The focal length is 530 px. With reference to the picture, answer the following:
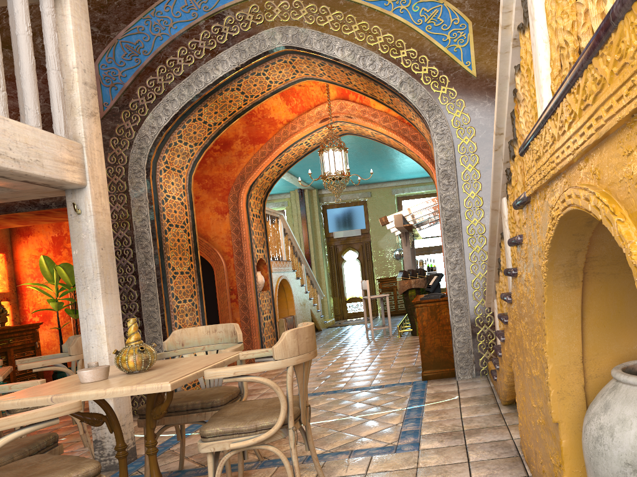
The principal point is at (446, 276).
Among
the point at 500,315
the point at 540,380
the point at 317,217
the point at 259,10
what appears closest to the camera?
the point at 540,380

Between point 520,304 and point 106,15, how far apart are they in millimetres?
6762

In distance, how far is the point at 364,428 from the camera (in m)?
5.01

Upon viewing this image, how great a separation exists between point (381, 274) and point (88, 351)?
43.1 feet

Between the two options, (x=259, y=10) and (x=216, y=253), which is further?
(x=216, y=253)

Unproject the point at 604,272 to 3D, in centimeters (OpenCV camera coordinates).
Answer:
(68, -1, 228)

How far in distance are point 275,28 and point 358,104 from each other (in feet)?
10.5

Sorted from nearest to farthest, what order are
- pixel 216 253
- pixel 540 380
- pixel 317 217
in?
pixel 540 380
pixel 216 253
pixel 317 217

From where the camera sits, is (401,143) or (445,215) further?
(401,143)

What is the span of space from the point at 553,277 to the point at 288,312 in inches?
433

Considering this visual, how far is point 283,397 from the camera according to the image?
3.10 meters

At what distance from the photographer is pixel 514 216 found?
148 inches

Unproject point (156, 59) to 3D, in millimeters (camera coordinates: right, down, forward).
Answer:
(-3676, -2714, 6634)

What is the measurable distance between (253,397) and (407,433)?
124 inches

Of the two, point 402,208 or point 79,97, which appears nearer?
point 79,97

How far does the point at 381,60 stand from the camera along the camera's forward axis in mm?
6568

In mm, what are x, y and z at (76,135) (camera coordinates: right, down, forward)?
(-3186, -1207, 4540)

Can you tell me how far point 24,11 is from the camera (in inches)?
160

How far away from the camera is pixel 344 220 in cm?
1780

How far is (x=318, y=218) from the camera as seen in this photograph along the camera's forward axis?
17.3 meters

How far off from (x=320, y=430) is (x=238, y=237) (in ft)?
19.3

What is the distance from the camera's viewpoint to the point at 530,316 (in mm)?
2922

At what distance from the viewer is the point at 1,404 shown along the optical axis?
276 cm
